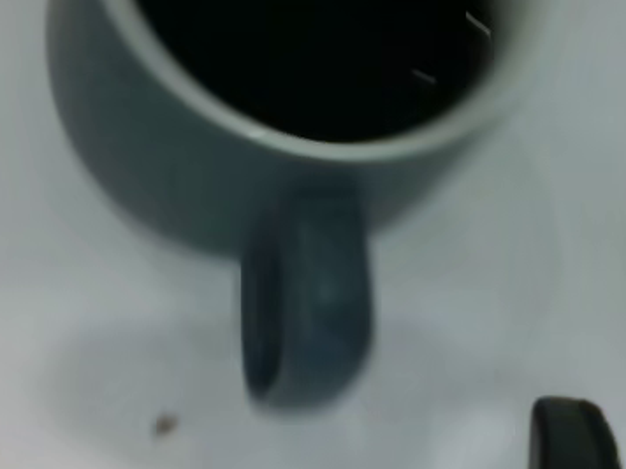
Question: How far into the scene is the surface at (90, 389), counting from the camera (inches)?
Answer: 9.8 inches

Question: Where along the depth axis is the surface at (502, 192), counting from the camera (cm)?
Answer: 27.6 centimetres

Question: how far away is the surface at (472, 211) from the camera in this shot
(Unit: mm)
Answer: 273 millimetres

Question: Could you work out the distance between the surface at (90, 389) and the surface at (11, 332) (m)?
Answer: 0.022 metres

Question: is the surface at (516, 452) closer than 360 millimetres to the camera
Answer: yes

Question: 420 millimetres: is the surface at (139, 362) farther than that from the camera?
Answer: no

